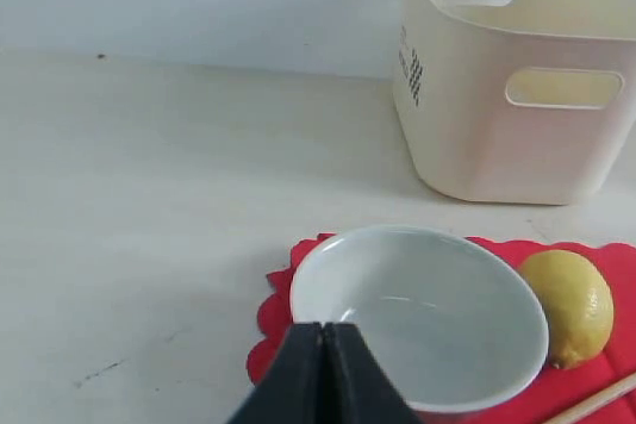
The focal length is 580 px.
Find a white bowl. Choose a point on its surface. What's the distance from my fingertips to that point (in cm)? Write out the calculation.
Where the fingertips would meet: at (328, 365), depth ≈ 12.0 cm
White bowl: at (450, 322), depth ≈ 33.7 cm
Forward = object depth - fingertip depth = 33.7 - 12.0 = 21.7 cm
Right of the fingertips ≈ 7.3 cm
Down from the fingertips ≈ 3.3 cm
Straight-line distance = √(forward² + right² + down²) = √(21.7² + 7.3² + 3.3²) = 23.1 cm
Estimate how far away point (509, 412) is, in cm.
29.6
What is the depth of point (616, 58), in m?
0.37
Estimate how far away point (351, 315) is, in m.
0.34
